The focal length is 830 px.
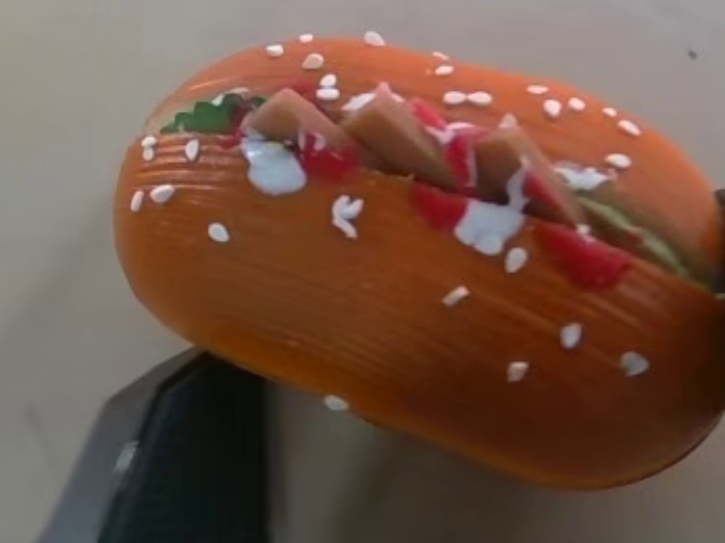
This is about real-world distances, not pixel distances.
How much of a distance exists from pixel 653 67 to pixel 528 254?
0.226 ft

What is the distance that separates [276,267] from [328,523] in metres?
0.036

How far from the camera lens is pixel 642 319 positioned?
76mm

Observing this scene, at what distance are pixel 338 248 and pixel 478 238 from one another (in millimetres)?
13

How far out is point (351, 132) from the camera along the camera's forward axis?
82 millimetres

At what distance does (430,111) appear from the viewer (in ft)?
0.271

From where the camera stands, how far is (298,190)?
0.081 meters

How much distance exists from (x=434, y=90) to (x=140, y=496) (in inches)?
1.91

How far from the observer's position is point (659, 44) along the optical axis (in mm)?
130

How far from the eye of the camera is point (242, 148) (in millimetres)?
83

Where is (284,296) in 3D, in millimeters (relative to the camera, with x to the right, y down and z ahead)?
(-8, 2, 81)

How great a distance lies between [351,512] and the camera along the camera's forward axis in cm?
10.0

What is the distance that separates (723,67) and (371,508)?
88 millimetres

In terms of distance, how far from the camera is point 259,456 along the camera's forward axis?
9.5cm

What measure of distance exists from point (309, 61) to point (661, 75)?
0.066m

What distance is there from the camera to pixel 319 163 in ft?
0.265

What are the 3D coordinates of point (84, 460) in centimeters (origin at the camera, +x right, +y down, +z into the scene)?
(-2.6, 1.8, 7.9)

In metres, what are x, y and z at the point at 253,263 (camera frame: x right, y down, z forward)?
(-0.011, -0.001, 0.082)
